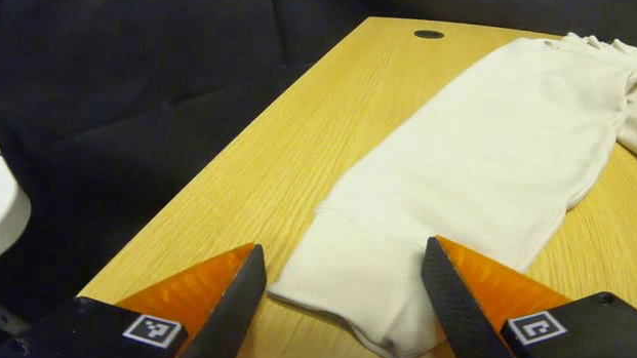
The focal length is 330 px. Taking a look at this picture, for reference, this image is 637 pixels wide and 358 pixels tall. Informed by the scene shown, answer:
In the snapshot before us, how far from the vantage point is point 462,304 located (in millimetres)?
97

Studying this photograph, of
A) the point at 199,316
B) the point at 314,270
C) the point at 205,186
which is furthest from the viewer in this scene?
the point at 205,186

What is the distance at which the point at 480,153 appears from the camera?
0.203 metres

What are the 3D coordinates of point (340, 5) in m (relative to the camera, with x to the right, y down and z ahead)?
(0.042, -0.433, 0.631)

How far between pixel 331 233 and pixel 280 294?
0.044 meters

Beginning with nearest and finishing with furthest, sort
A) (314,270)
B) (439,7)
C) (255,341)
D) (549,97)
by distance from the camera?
1. (255,341)
2. (314,270)
3. (549,97)
4. (439,7)

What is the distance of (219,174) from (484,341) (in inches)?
7.44

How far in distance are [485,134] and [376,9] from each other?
550 mm

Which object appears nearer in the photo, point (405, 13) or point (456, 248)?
point (456, 248)

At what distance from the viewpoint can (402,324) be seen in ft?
0.397

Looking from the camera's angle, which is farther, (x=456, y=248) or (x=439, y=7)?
(x=439, y=7)

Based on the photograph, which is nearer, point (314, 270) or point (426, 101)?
point (314, 270)

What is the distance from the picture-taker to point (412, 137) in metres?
0.218

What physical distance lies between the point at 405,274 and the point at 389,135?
0.435 ft

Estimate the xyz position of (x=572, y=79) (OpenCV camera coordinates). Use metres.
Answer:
(0.255, -0.100, 0.242)

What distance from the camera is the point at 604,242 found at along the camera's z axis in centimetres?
13.2

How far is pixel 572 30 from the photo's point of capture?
18.69 inches

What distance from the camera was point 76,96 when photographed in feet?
1.591

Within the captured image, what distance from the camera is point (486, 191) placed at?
176 mm

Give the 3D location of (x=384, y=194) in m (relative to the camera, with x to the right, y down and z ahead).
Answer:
(0.036, 0.010, 0.181)

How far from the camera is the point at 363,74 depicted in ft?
1.116

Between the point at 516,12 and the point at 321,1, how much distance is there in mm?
438

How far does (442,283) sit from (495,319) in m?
0.038
